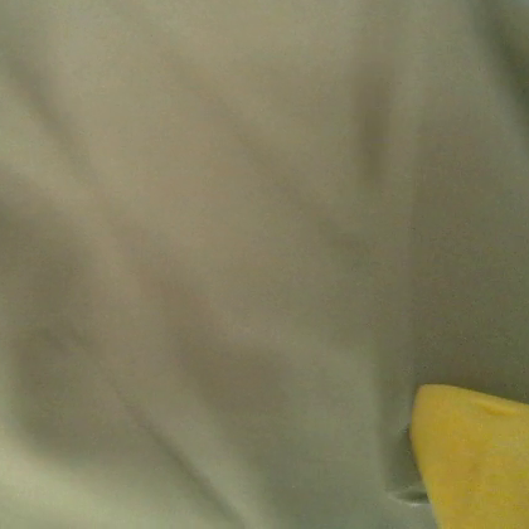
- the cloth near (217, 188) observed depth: 7.0 inches
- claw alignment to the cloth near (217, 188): 0.3 inches to the right, 0.4 inches up
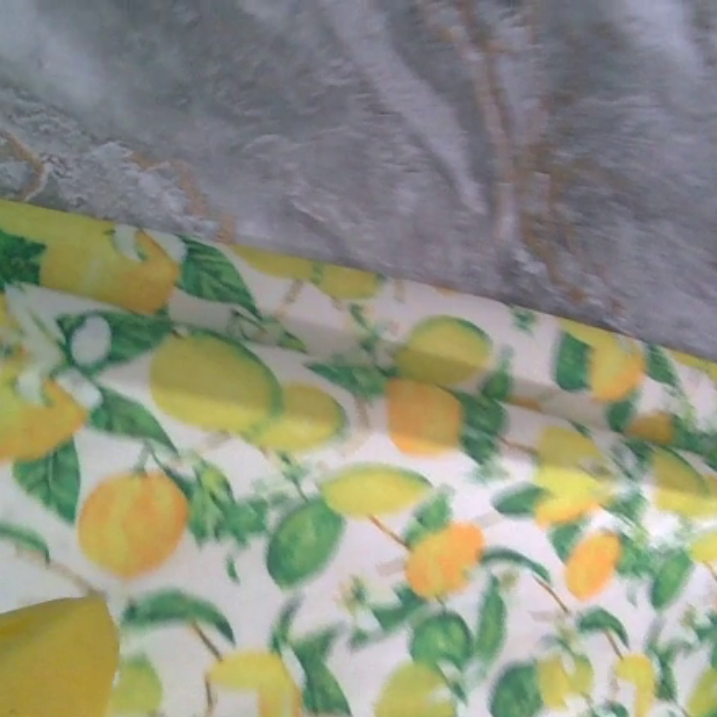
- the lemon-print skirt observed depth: 6.4 inches
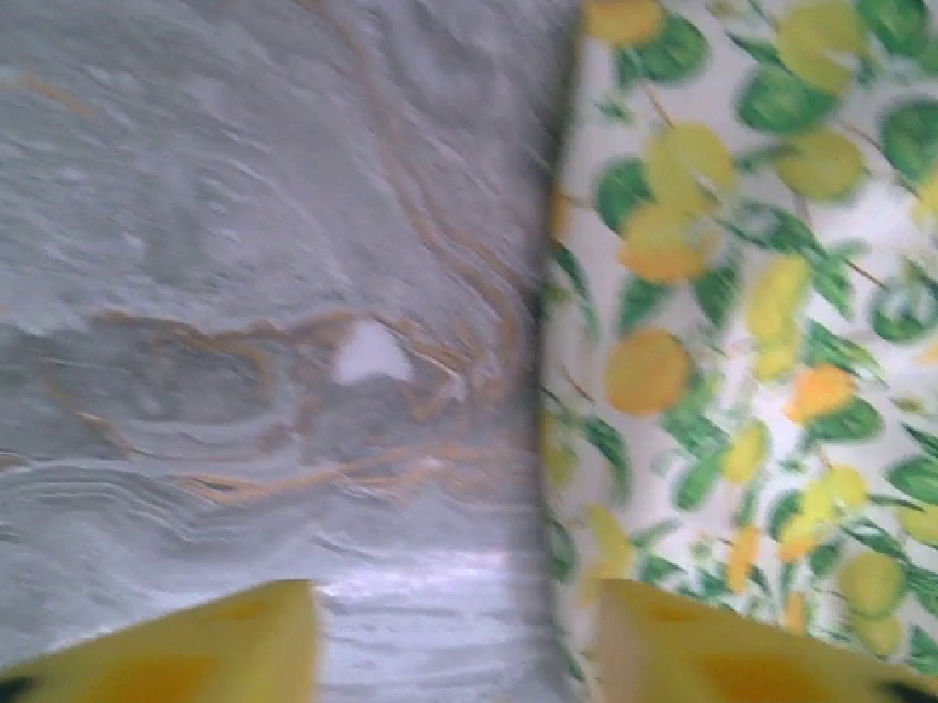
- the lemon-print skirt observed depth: 7.3 inches
